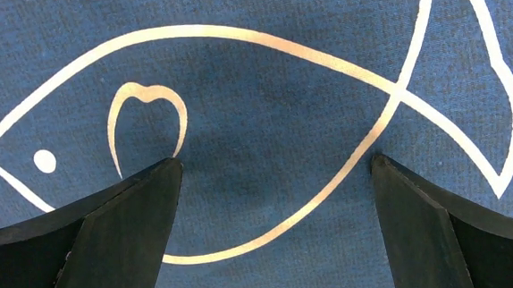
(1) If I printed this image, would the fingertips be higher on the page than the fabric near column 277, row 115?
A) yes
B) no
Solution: B) no
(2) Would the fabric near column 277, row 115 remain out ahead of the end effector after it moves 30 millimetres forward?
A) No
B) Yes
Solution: A) No
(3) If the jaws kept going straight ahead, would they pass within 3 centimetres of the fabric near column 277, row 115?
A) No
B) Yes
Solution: B) Yes
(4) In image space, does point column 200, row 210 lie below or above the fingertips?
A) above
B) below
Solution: B) below
